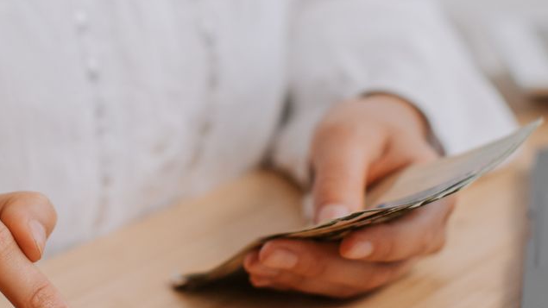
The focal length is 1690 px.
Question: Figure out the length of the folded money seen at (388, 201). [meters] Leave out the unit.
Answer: 0.181

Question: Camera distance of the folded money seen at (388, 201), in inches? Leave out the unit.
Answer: 32.3

